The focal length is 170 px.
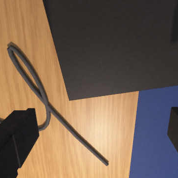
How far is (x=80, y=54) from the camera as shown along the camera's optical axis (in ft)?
0.528

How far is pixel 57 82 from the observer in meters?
0.248

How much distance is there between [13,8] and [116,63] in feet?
0.499

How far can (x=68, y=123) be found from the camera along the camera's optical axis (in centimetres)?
27.3

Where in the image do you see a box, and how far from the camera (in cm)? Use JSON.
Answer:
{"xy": [121, 44], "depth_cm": 15.3}

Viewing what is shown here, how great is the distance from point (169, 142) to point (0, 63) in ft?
0.932

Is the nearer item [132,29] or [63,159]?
[132,29]

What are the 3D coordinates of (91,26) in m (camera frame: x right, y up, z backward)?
(0.002, 0.055, -0.151)

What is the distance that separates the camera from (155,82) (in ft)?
0.535

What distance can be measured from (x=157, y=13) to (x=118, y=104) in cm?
14.3

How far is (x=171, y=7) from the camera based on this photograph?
137 millimetres

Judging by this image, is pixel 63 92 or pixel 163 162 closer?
pixel 63 92

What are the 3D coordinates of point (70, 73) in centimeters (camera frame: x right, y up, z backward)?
(-1.8, 1.6, -16.9)

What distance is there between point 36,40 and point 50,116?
0.367 ft

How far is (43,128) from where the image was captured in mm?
273

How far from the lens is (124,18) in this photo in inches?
5.70

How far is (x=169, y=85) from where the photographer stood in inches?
6.39

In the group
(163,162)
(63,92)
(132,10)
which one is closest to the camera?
(132,10)
